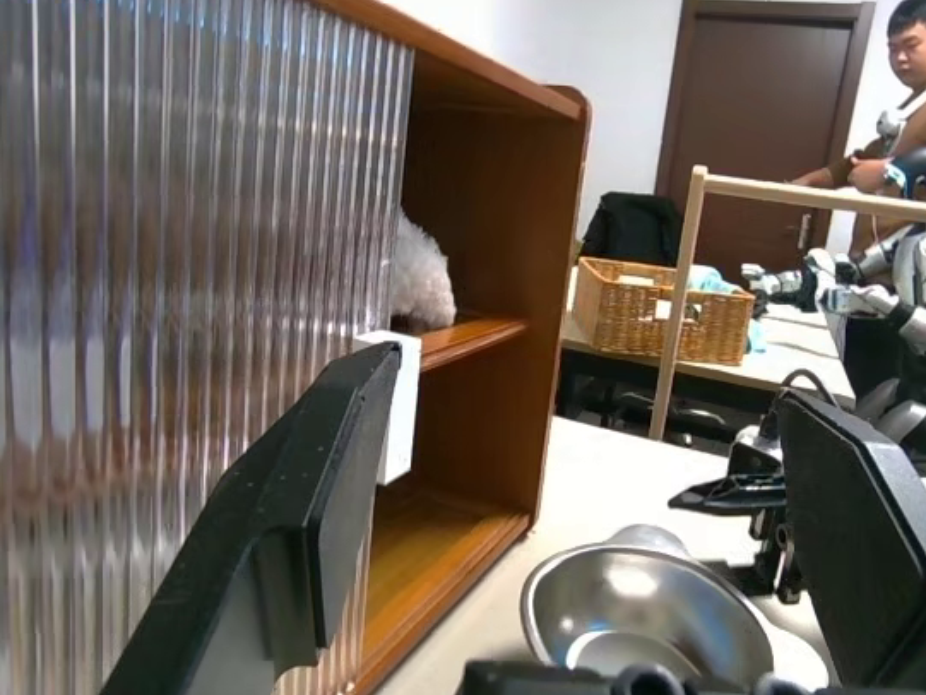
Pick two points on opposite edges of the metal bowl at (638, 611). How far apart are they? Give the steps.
Real size ≈ 14.0 cm
Edge pixels: (523, 602), (762, 622)
Size in pixels = sqrt((762 - 523)^2 + (622 - 602)^2) = 240 px
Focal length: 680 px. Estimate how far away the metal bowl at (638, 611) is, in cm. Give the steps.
Distance = focal length * real size / size in pixels = 680 * 14.0 / 240 = 39.7 cm
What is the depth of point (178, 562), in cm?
6.7
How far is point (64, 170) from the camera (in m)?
0.17
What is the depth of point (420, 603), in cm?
42.3
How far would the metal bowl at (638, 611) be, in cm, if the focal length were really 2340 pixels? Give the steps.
Distance = focal length * real size / size in pixels = 2340 * 14.0 / 240 = 136.5 cm
